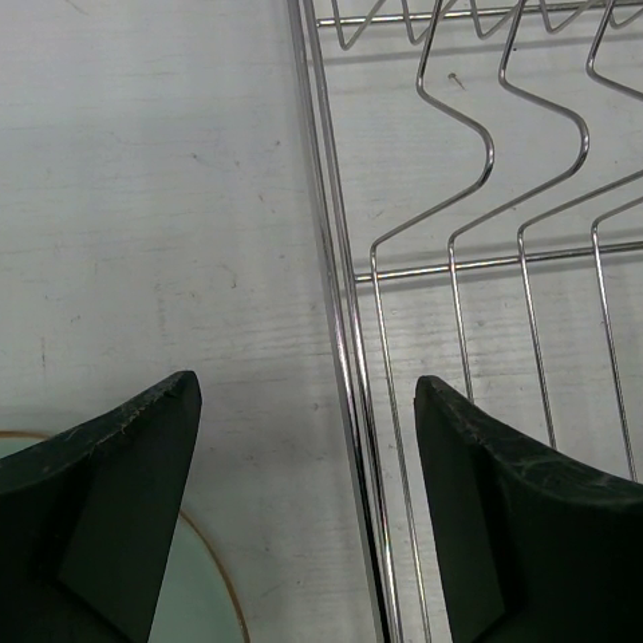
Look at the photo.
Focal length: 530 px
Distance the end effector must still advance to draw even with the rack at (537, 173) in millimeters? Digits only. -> 128
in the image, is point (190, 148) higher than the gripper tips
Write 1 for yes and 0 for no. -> 1
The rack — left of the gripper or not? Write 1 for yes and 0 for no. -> 0
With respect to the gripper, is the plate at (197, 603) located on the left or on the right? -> left
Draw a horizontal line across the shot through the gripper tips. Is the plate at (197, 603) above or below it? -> below
